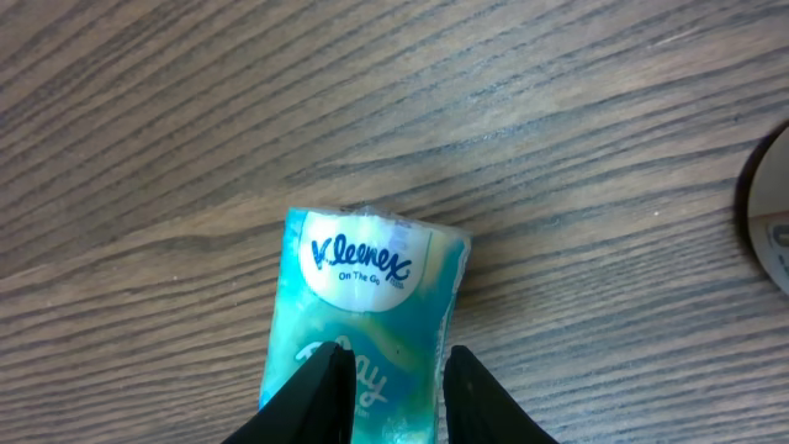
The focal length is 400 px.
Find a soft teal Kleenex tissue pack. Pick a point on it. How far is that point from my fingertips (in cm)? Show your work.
Where the fingertips would meet: pixel (391, 364), depth ≈ 9.5 cm
Soft teal Kleenex tissue pack: pixel (371, 269), depth ≈ 10.2 cm
Ahead = object depth - fingertip depth = 10.2 - 9.5 = 0.7 cm
Right of the fingertips ≈ -0.5 cm
Down from the fingertips ≈ -2.2 cm
Distance = √(ahead² + right² + down²) = √(0.7² + (-0.5)² + (-2.2)²) = 2.4 cm
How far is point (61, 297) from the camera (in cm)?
15.5
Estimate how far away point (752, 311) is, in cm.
11.6
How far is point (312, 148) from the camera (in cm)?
13.7
